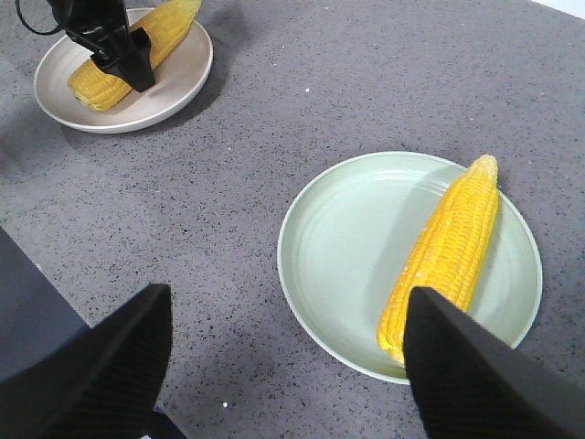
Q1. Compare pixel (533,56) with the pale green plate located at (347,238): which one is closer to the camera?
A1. pale green plate located at (347,238)

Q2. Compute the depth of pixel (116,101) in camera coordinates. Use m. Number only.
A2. 0.479

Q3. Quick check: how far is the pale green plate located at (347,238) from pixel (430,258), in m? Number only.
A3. 0.078

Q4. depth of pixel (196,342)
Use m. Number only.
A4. 0.343

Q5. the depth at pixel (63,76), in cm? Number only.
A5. 51.1

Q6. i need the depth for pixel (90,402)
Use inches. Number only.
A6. 2.9

